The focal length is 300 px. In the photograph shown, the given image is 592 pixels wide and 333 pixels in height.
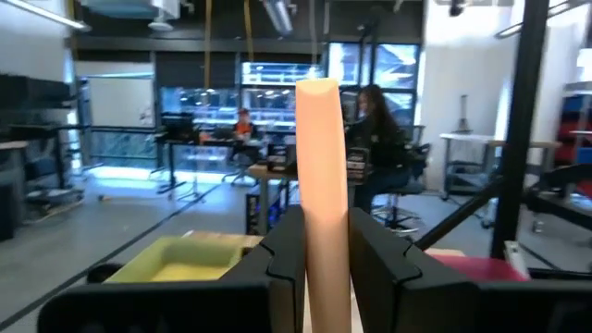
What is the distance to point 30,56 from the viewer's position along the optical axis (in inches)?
154.46

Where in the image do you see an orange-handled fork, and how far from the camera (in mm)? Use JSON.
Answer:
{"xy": [323, 213], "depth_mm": 100}

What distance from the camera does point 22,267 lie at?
2158 mm

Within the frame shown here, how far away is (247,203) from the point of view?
2616 millimetres

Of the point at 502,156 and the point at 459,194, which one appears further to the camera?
the point at 459,194

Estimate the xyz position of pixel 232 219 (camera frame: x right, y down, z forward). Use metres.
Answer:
(-0.725, 0.548, 3.271)

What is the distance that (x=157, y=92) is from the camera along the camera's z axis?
4.78 metres

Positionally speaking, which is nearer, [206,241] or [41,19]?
[206,241]

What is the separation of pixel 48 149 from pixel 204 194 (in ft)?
6.69

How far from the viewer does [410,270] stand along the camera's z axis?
0.205ft

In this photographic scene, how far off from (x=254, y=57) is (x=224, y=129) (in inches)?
53.19

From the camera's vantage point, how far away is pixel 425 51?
435.6cm

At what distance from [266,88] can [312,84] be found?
4.80 metres

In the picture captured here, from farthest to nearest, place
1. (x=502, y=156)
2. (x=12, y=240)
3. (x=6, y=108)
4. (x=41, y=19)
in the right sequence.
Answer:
(x=41, y=19), (x=6, y=108), (x=12, y=240), (x=502, y=156)

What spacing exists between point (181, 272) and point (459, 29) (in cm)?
490.0

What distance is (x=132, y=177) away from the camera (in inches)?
184.92

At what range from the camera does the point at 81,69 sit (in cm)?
480.3

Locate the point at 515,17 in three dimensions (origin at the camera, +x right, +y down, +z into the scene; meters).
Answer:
(2.956, -2.079, 4.043)
